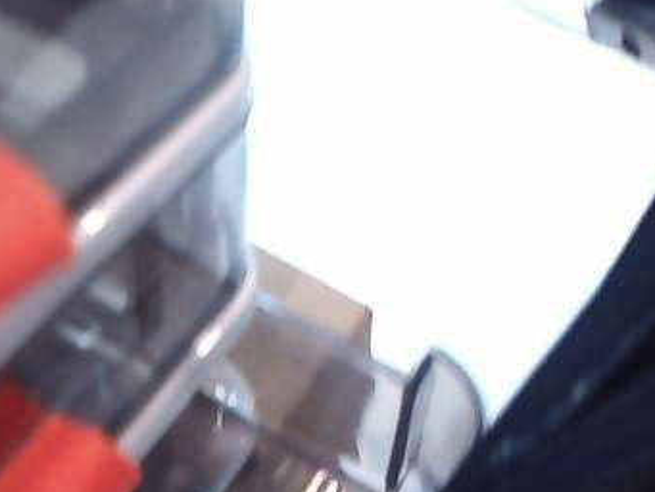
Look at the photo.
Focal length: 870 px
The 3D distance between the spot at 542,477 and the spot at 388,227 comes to 0.263m.
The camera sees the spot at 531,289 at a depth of 0.354m.
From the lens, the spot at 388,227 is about 0.371m away.
